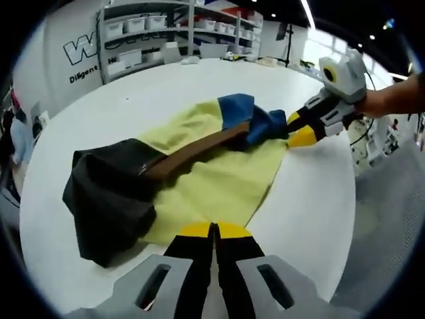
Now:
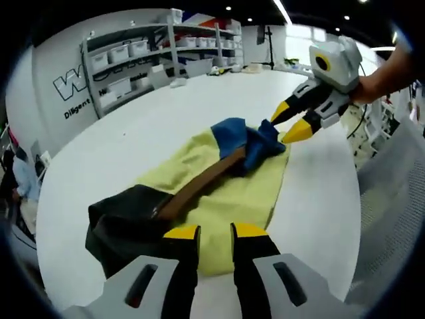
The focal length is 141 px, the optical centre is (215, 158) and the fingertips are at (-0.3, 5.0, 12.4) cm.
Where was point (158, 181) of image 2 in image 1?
[153, 139]
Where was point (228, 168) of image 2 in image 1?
[229, 139]
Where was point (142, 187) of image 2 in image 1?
[135, 141]
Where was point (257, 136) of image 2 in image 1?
[264, 115]
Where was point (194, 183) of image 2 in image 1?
[190, 148]
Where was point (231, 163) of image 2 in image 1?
[233, 135]
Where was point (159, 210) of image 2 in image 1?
[148, 167]
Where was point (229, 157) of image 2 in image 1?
[231, 129]
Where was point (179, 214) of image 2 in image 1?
[170, 175]
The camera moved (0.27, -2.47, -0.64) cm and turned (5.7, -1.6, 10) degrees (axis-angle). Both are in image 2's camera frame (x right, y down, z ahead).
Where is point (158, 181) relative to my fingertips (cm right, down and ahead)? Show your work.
Same point in image 1: (153, 139)
Lens distortion: too large to triangulate
Estimated depth ≈ 15.9 cm
Right of the camera ≈ -6.8 cm
Down from the camera ≈ 2.7 cm
From the fingertips = (right, down, depth) - fingertips = (-6.8, 2.7, 15.9) - (-0.3, 5.0, 12.4) = (-6.5, -2.3, 3.5) cm
If I closed now, would that point be between the fingertips? no
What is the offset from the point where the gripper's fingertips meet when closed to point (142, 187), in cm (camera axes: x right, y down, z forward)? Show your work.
Same point in image 1: (135, 141)
Lens distortion: too large to triangulate
Estimated depth ≈ 14.5 cm
Right of the camera ≈ -8.4 cm
Down from the camera ≈ 3.3 cm
From the fingertips = (right, down, depth) - fingertips = (-8.4, 3.3, 14.5) - (-0.3, 5.0, 12.4) = (-8.1, -1.7, 2.1) cm
If I closed now, would that point be between the fingertips? no
